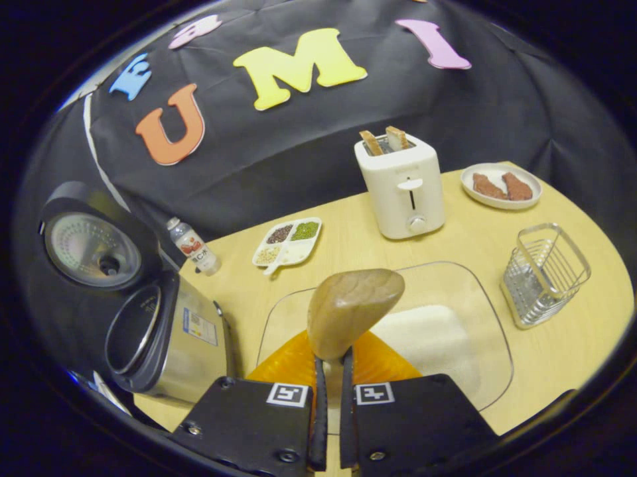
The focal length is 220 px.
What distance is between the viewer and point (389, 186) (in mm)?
302

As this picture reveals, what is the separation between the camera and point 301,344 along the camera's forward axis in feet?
0.375

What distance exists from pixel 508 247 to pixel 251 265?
1.770 ft

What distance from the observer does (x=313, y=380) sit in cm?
7.9

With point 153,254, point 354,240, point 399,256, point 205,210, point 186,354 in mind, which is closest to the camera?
point 186,354

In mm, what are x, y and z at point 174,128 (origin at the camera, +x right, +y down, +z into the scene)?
(-526, -450, 539)

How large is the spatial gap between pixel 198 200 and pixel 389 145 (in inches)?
26.89

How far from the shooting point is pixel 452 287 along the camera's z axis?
24.8 centimetres

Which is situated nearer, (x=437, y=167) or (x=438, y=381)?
(x=438, y=381)

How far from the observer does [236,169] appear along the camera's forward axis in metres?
0.646

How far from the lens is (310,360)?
97 millimetres

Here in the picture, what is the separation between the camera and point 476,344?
16.7 cm

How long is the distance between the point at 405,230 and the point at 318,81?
557 mm

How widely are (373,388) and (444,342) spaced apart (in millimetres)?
193

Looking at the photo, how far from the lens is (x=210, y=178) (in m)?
0.662

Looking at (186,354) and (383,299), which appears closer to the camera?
(383,299)

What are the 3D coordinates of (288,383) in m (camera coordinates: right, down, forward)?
(-0.015, 0.074, 0.075)

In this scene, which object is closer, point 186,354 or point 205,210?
point 186,354

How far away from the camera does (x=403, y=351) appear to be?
205 mm

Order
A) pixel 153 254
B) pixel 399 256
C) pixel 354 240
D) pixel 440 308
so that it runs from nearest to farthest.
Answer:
pixel 440 308, pixel 153 254, pixel 399 256, pixel 354 240

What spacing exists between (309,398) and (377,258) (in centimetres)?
32.0

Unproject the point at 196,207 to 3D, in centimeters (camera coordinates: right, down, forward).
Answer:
(-47.4, -13.9, 72.2)

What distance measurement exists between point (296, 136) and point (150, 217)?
744mm
